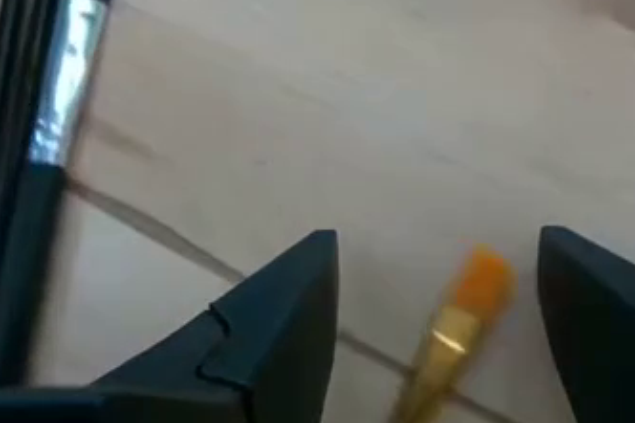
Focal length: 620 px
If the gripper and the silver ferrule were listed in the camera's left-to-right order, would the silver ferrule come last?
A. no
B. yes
A.

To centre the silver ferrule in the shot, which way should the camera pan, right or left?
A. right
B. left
B.

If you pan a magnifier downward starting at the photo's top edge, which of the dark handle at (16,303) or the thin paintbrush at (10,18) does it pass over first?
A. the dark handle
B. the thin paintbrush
B.

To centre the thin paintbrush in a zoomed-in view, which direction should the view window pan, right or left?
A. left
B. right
A.

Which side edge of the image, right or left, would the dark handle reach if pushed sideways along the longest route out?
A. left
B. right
B.

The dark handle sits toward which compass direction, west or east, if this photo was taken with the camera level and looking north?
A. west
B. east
A.

